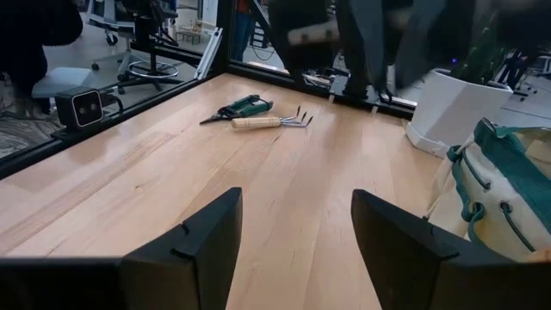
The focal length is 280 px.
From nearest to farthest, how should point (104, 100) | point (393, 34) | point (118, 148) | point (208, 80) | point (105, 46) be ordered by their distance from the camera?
point (393, 34)
point (118, 148)
point (104, 100)
point (208, 80)
point (105, 46)

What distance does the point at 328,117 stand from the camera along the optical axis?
598mm

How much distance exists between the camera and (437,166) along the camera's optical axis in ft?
1.593

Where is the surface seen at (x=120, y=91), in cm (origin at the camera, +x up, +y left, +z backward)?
(56.7, 141.2, -254.8)

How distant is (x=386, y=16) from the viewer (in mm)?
178

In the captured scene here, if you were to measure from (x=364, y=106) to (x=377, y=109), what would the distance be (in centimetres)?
3.2

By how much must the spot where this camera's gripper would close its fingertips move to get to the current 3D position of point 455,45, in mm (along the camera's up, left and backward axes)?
(78, -88, -42)

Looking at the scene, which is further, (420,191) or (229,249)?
(420,191)

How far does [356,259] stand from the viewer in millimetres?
278

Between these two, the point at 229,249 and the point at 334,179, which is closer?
the point at 229,249

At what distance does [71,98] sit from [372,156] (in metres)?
0.450

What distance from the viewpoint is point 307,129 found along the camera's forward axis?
52.7 centimetres

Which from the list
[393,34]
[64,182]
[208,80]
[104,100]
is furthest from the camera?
[208,80]

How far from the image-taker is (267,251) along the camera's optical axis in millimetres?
268

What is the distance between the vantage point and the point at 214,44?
69.5cm

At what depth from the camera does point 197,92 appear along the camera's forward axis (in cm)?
59.4

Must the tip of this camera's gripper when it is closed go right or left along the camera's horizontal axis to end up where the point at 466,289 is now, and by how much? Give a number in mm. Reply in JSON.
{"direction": "right", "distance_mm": 25}

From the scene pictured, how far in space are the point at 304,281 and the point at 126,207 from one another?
0.192 meters

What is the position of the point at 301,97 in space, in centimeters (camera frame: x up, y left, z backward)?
(13.6, -6.8, -68.1)

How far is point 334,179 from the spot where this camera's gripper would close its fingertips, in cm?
29.6

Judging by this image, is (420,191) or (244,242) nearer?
(244,242)

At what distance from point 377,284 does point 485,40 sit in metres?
0.526

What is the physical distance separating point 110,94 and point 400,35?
0.412m

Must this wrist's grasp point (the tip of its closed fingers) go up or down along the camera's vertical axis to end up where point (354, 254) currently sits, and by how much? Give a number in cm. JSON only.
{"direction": "down", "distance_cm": 8.5}

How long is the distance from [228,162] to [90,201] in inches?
6.55

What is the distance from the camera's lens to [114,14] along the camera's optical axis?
2.569 m

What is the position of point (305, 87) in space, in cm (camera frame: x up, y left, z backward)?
(16.8, -7.9, -71.2)
